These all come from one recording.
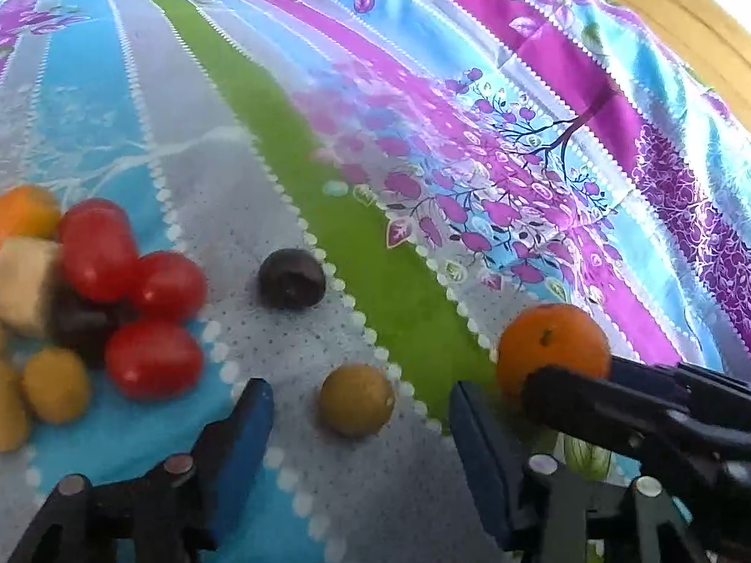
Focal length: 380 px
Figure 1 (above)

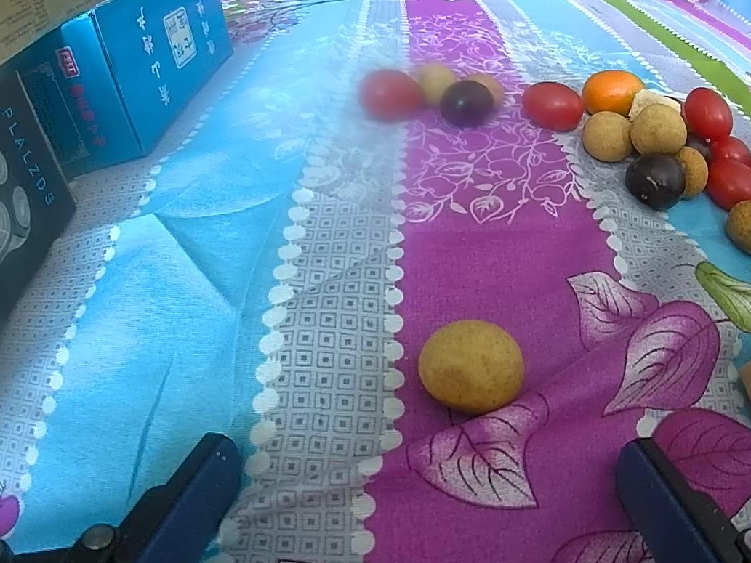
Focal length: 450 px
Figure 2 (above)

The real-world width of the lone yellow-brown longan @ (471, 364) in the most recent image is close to 2.6 cm.
